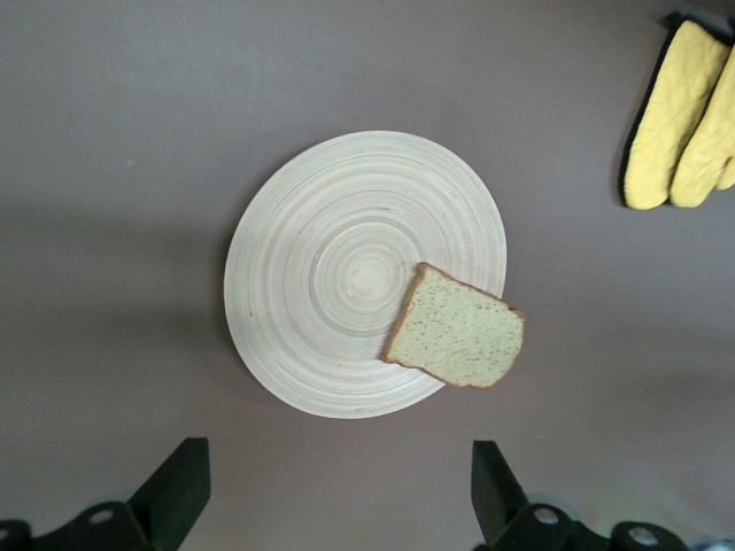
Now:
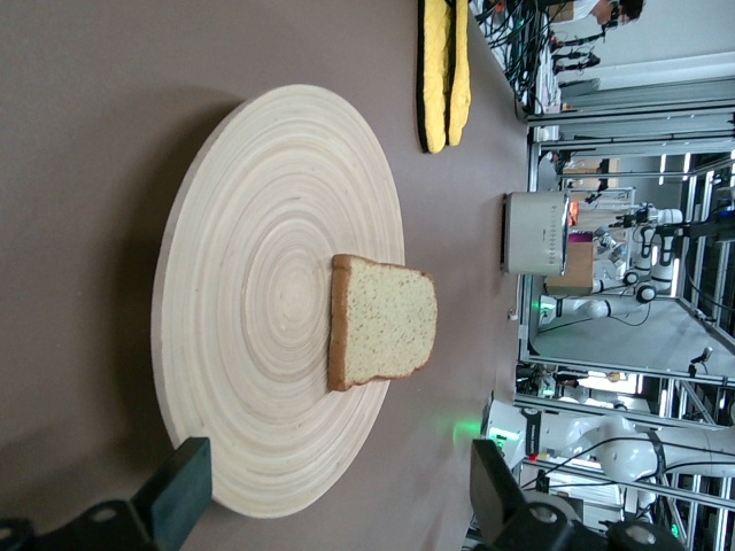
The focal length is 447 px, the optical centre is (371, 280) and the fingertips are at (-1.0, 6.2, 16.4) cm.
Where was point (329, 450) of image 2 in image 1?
[356, 396]
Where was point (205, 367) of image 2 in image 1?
[267, 286]
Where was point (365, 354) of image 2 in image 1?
[416, 345]
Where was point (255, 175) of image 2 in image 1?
[342, 184]
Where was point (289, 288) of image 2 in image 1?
[364, 270]
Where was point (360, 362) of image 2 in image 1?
[408, 349]
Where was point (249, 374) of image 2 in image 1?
[306, 309]
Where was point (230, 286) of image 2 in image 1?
[305, 248]
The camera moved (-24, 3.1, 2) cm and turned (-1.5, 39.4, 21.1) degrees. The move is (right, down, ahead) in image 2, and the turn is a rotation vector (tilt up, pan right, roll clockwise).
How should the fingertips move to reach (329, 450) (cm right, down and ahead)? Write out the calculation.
Same point in image 1: (356, 396)
Lens distortion: small
Without the rotation = (356, 396) rotated by (1.5, -39.4, -21.1) degrees = (52, 478)
Disparity in x = 52 - 329 = -277 px
Pixels from centre = 52 - 371 = -319 px
Depth = (focal length · move right - pixels from centre · move ahead) / disparity = (447 · (-24) - (-319) · 2) / (-277) = (-10728 - (-638)) / (-277) = -10090 / (-277) = 36.4 cm
Right of the camera = (x - centre x) · depth / focal length = (329 - 371) · 36.4 / 447 = -3.4 cm
Down from the camera = (y - centre y) · depth / focal length = (450 - 280) · 36.4 / 447 = 13.8 cm
From the fingertips = (right, down, depth) - fingertips = (-3.4, 13.8, 36.4) - (-1.0, 6.2, 16.4) = (-2.4, 7.6, 20.0) cm
Between the fingers? no
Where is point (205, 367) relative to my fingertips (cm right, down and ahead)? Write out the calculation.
Same point in image 1: (267, 286)
Lens distortion: small
Without the rotation = (267, 286) rotated by (1.5, -39.4, -21.1) degrees = (-183, 413)
Disparity in x = -183 - 205 = -388 px
Pixels from centre = -183 - 371 = -554 px
Depth = (focal length · move right - pixels from centre · move ahead) / disparity = (447 · (-24) - (-554) · 2) / (-388) = (-10728 - (-1108)) / (-388) = -9620 / (-388) = 24.8 cm
Right of the camera = (x - centre x) · depth / focal length = (205 - 371) · 24.8 / 447 = -9.2 cm
Down from the camera = (y - centre y) · depth / focal length = (367 - 280) · 24.8 / 447 = 4.8 cm
From the fingertips = (right, down, depth) - fingertips = (-9.2, 4.8, 24.8) - (-1.0, 6.2, 16.4) = (-8.2, -1.4, 8.4) cm
Between the fingers? no
